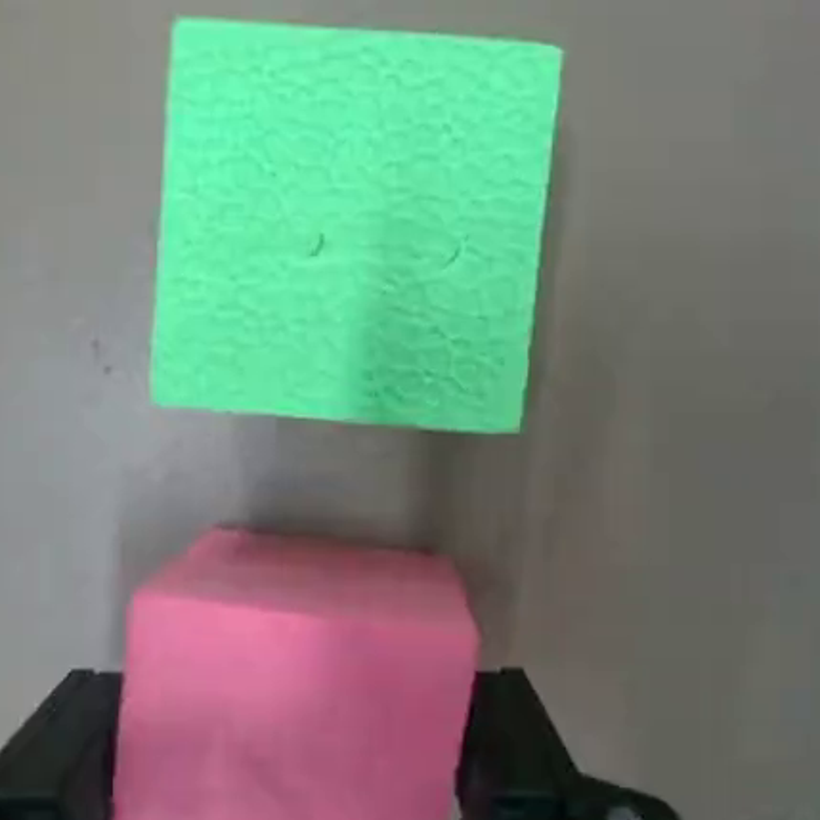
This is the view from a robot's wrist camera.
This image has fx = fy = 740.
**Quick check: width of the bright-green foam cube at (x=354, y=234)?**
5.9 centimeters

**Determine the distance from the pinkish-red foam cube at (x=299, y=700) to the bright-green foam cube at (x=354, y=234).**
7.6 centimeters

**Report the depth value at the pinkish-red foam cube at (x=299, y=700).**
12.2 centimeters

